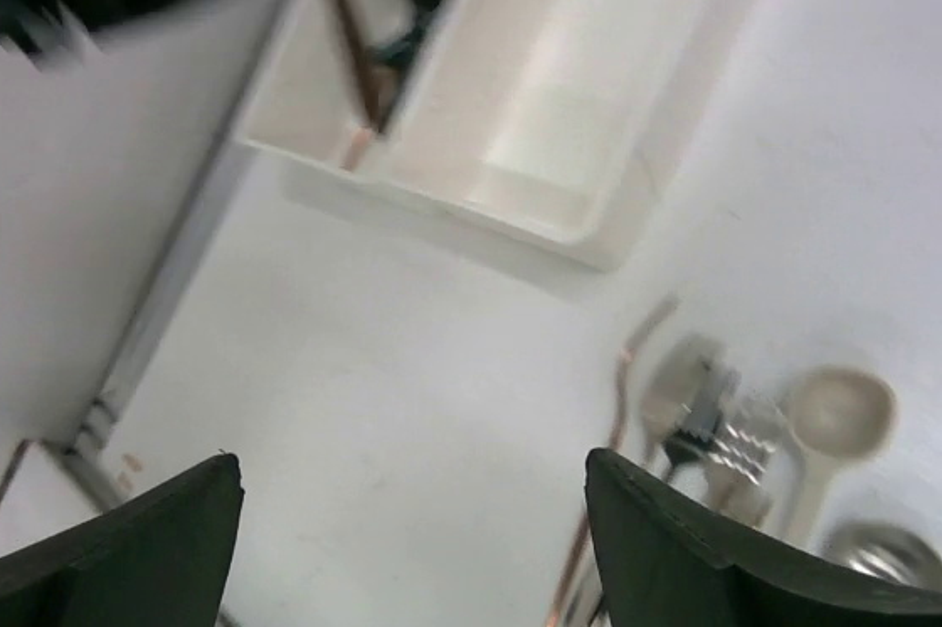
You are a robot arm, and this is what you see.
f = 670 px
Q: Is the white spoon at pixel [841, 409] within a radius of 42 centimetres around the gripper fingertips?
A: Yep
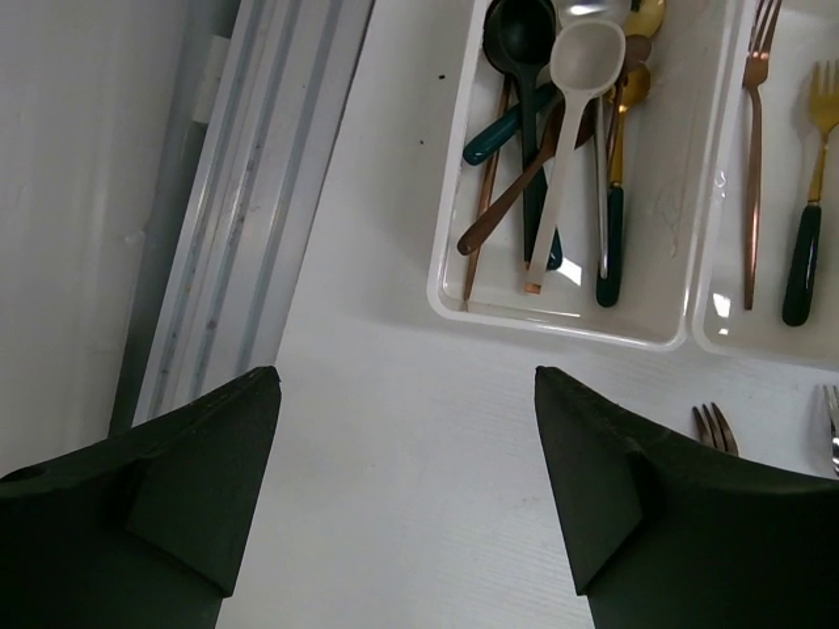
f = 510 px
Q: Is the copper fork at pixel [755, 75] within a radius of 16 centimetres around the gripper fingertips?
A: Nope
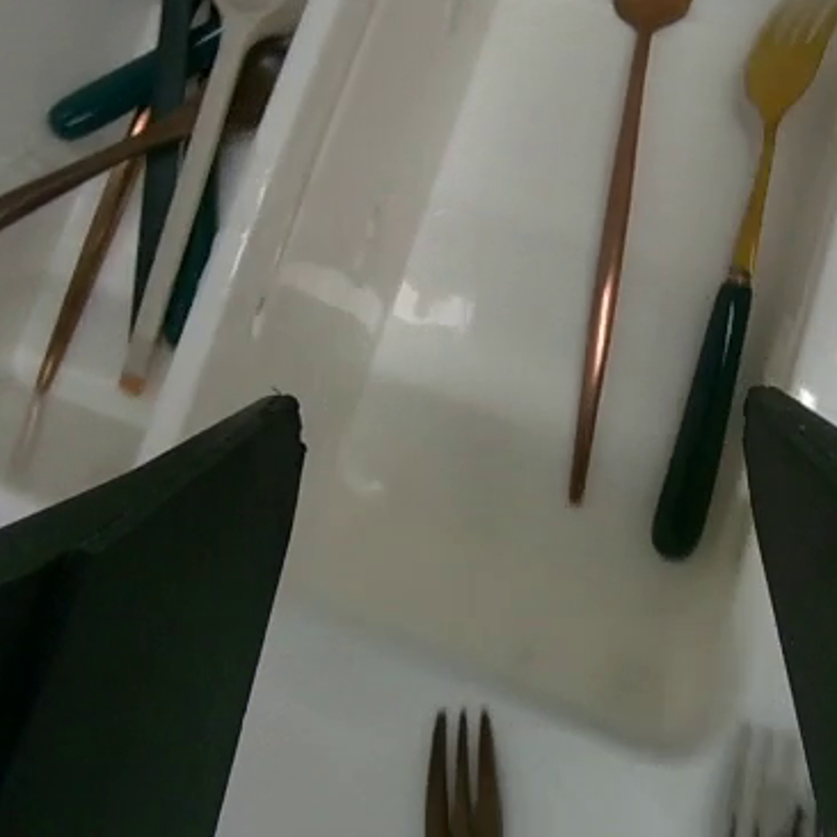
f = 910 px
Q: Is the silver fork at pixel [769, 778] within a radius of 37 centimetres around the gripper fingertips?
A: Yep
